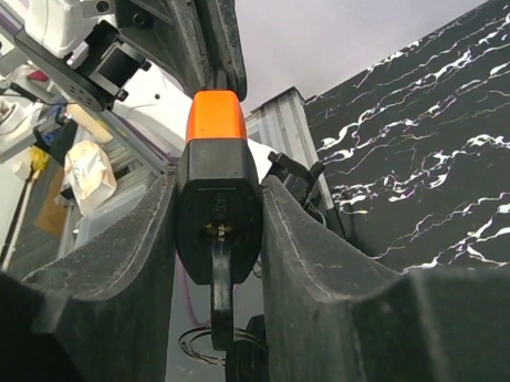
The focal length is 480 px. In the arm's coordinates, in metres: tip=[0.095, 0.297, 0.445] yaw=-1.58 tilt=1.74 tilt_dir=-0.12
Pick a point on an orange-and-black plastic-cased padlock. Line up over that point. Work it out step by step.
Orange-and-black plastic-cased padlock: pixel (219, 209)
Where the gripper would land: below the image
Error right in the image ≈ 0.013 m
Error up in the image ≈ -0.025 m, ignoring height (the point only appears above the landing spot because of the viewpoint)
Image right, in the arm's axes = (cos(yaw), sin(yaw)) = (cos(-1.58), sin(-1.58)) = (-0.009, -1.000)
Image up, in the arm's axes = (-sin(yaw), cos(yaw)) = (1.000, -0.009)
Move = error right × image right + error up × image up = 0.013 × (-0.009, -1.000) + (-0.025) × (1.000, -0.009) = (-0.025, -0.013) m
Goal = tip + move = (0.095, 0.297) + (-0.025, -0.013) = (0.070, 0.284) m
Length of the move = √((-0.025)² + (-0.013)²) = 0.028 m
Lined up already (within 0.02 m)? 0.028 ≥ 0.02, so no
